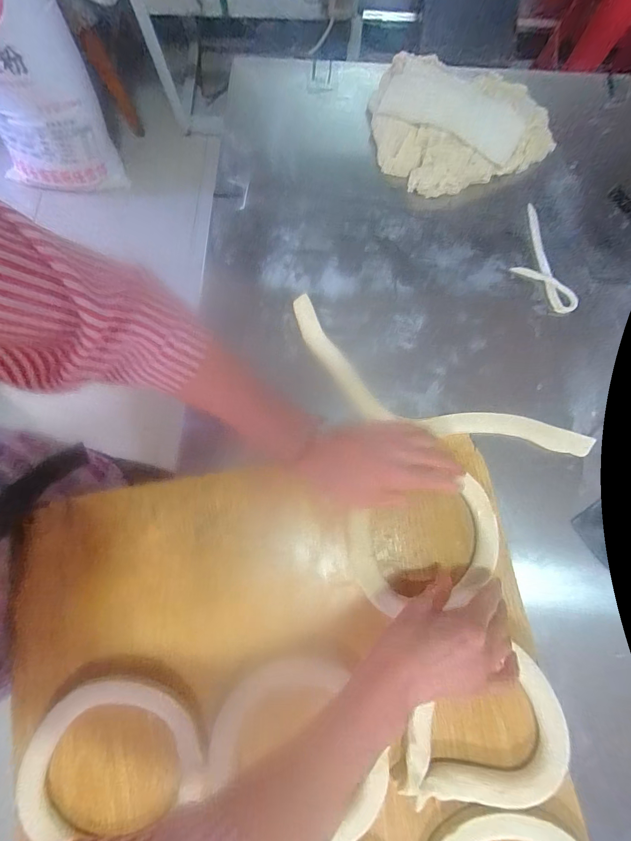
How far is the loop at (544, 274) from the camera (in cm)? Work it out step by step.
Edges: (527, 204), (576, 308)
Physical size ≈ 14.4 cm
Size in pixels = sqrt((576 - 527)^2 + (308 - 204)^2) = 115 px
Focal length ≈ 370 px
Depth = focal length * physical size / size in pixels = 370 * 14.4 / 115 = 46.3 cm
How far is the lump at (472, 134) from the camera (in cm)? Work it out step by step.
Edges: (369, 125), (549, 126)
Physical size ≈ 22.7 cm
Size in pixels = sqrt((549 - 369)^2 + (126 - 125)^2) = 180 px
Depth = focal length * physical size / size in pixels = 370 * 22.7 / 180 = 46.7 cm
